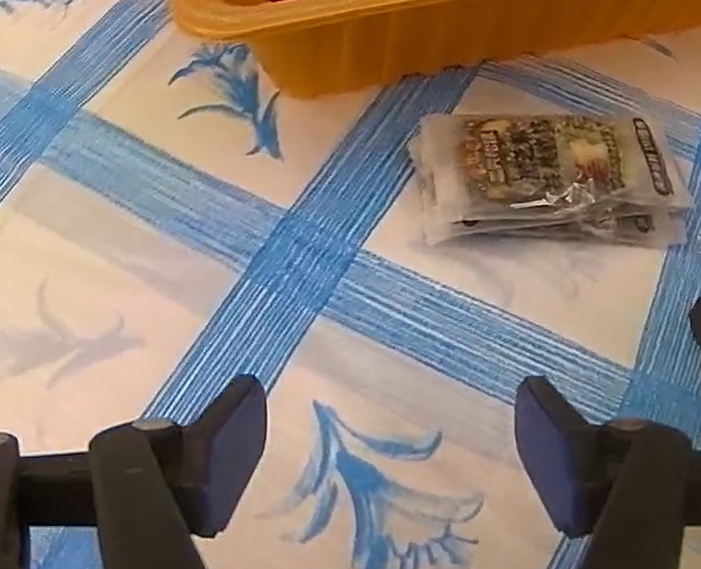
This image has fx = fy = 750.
Input: Find the depth of the point at <498, 474>. Answer in cm.
Output: 19.8
Input: depth from camera for the point at <511, 181>
Answer in cm.
Output: 21.9
Input: how much further back is the point at <551, 63> compared to the point at <327, 544>
Answer in cm.
Output: 8.1
Input: What's the camera depth reading for the point at <563, 246>? Answer in cm.
Output: 23.3
Input: Find the real distance, not the image one, between the point at <115, 407> and the point at <498, 474>. Answer in cm.
Output: 11.0
Input: ok so the point at <115, 407> and the point at <176, 453>, which one is further away from the camera in this shot
Output: point at <115, 407>
Input: I need the actual distance from the point at <176, 453> to the point at <511, 181>, not the on-screen one. Answer in cm.
Output: 15.0
